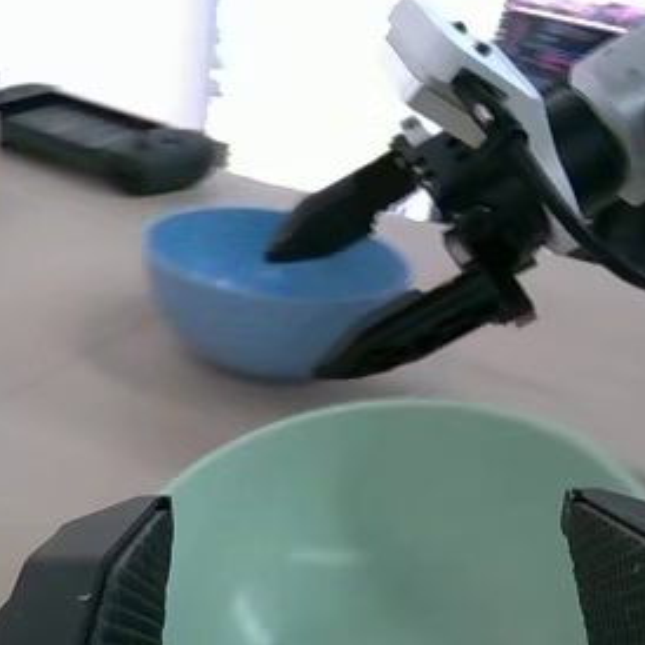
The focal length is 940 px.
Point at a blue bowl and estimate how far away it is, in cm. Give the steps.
Pixel: (304, 316)
Opposite edges: (148, 262), (359, 321)
Size in pixels = √((359 − 148)² + (321 − 262)²) = 219 px
Physical size ≈ 10.2 cm
Depth = focal length × physical size / size in pixels = 940 × 10.2 / 219 = 43.8 cm
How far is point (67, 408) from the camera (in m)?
0.398
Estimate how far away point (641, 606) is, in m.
0.083
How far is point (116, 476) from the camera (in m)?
0.357
